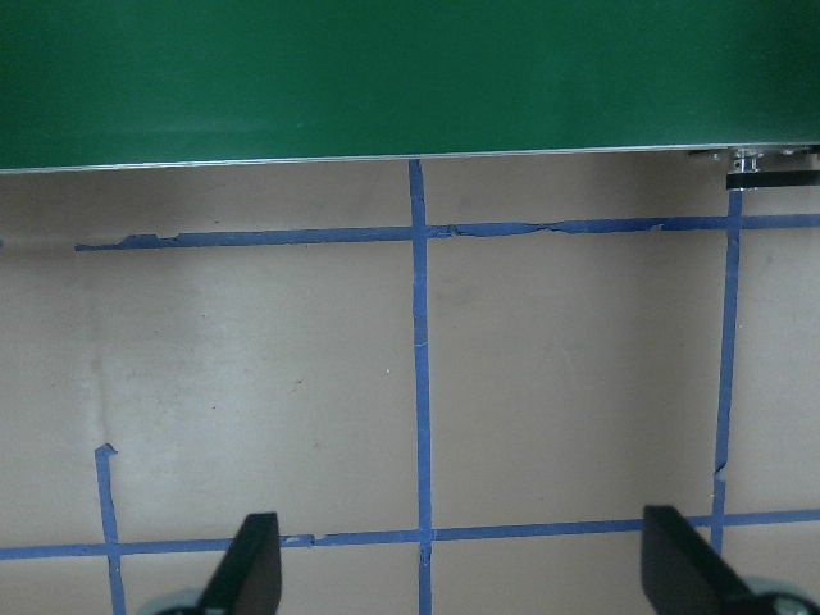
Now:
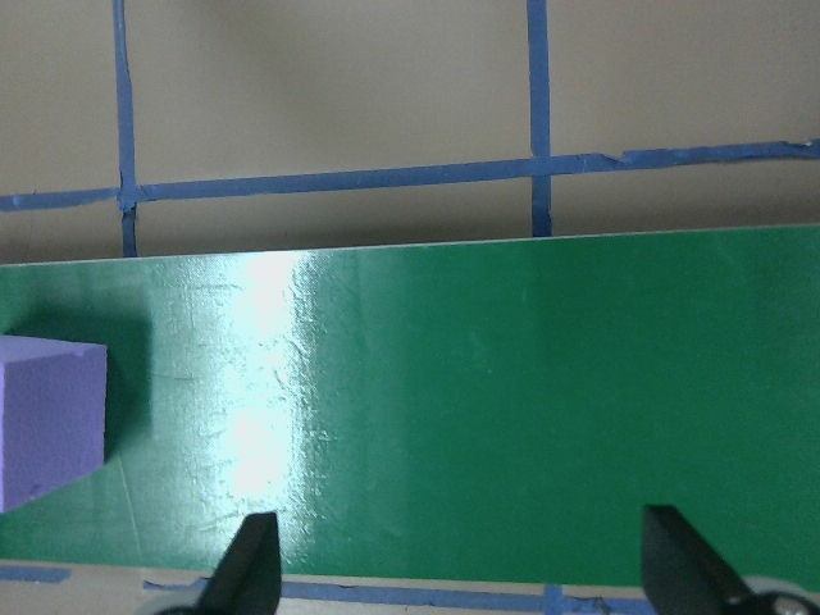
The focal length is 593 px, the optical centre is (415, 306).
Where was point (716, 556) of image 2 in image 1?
on the gripper
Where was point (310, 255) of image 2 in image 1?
out of view
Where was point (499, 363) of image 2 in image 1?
out of view
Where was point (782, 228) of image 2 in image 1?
out of view
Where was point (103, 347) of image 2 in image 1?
out of view
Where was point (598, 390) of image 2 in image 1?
[461, 22]
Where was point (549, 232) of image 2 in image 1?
out of view
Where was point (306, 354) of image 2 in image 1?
out of view
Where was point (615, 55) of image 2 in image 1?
out of view
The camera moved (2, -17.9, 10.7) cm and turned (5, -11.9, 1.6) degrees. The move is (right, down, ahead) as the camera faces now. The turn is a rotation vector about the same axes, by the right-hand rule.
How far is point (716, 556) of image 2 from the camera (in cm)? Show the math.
In image 1: it moves with the camera, so can't triangulate
Depth by eye ≈ 12.0 cm
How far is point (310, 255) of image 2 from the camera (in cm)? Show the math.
In image 1: out of view, so can't triangulate
Depth by eye ≈ 27.0 cm
